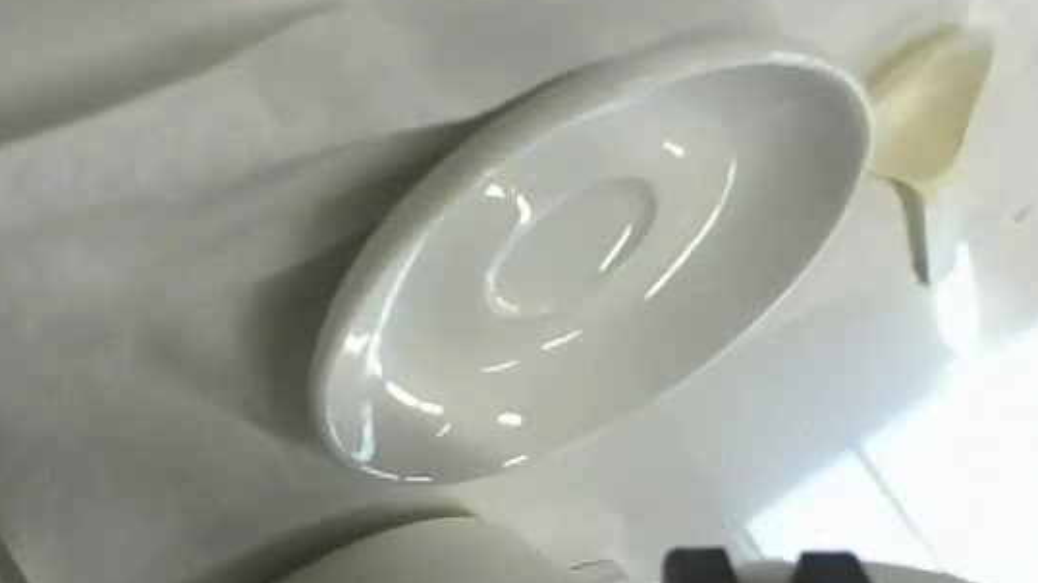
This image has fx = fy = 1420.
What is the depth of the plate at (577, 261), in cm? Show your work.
Real span: about 11.4 cm
Edge pixels: (333, 449), (828, 64)
Span in the image = sqrt((828 - 333)^2 + (449 - 64)^2) = 627 px
Depth = focal length * real span / span in the image = 1420 * 11.4 / 627 = 25.8 cm
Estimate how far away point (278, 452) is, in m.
0.289
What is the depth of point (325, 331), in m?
0.241
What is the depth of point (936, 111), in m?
0.298
